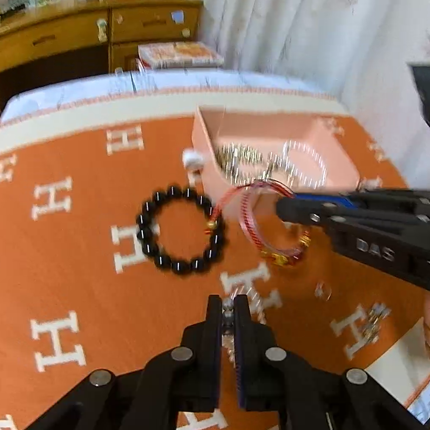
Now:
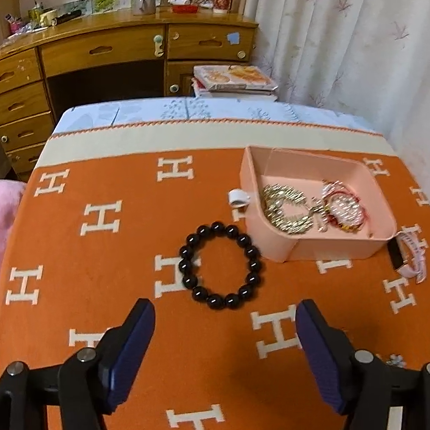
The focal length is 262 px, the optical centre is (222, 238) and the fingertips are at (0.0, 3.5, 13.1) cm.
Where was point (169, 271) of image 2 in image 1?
[127, 243]
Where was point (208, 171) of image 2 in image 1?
[159, 139]
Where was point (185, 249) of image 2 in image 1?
[141, 217]
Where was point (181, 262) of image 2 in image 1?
[139, 232]
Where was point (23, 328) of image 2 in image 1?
out of view
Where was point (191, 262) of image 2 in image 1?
[149, 230]
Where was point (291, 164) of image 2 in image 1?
[244, 124]
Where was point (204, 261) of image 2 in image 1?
[163, 227]
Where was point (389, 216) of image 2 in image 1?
[350, 170]
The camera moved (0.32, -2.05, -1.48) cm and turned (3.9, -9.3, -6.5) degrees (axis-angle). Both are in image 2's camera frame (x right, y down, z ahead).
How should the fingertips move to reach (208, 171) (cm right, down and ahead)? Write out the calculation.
Match in image 1: (159, 139)
Lens distortion: too large to triangulate
Depth ≈ 33.7 cm
Right of the camera ≈ -1.8 cm
Down from the camera ≈ -8.8 cm
From the fingertips = (right, down, depth) − fingertips = (-1.8, -8.8, 33.7) − (0.0, 3.5, 13.1) = (-1.8, -12.3, 20.6) cm
If I closed now, would that point be between the fingertips? no
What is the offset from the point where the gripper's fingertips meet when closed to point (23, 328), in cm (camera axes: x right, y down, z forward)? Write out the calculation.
Match in image 1: out of view, so can't triangulate
Depth ≈ 19.6 cm
Right of the camera ≈ -20.2 cm
Down from the camera ≈ 9.1 cm
From the fingertips = (right, down, depth) − fingertips = (-20.2, 9.1, 19.6) − (0.0, 3.5, 13.1) = (-20.2, 5.6, 6.5) cm
If I closed now, would that point be between the fingertips? no
